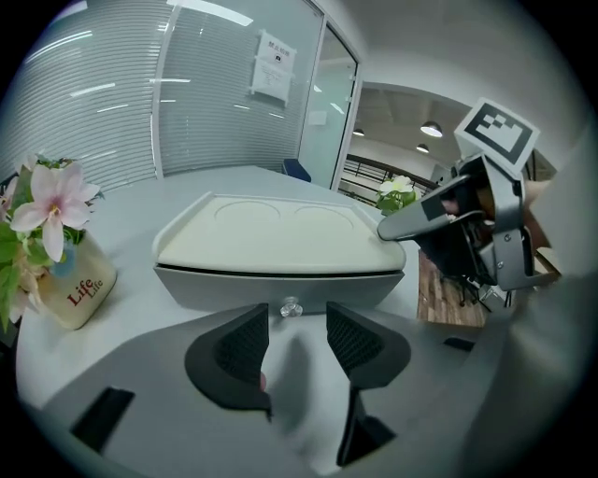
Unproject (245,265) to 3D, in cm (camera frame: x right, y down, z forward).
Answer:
(-4.1, 2.2, 10.4)

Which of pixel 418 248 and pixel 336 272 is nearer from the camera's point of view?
pixel 336 272

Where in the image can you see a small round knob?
[292, 307]

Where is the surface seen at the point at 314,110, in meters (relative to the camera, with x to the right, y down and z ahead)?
(0.171, -1.330, 1.182)

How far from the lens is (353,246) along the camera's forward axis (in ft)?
0.480

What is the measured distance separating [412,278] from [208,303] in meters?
0.316

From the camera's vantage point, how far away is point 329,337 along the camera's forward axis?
0.090 metres

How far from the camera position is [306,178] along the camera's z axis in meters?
1.212

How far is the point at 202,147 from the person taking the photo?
61.7 cm

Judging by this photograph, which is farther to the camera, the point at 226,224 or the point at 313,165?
the point at 313,165

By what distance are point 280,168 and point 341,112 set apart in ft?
4.485

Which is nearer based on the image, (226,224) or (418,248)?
(226,224)

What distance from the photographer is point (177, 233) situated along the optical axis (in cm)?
11.4

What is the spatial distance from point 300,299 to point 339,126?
227.1 cm

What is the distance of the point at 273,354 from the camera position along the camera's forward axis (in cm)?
10.6

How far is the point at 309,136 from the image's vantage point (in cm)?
133.5

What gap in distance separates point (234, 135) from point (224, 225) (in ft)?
2.968

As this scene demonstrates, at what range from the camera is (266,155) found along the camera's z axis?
3.224ft
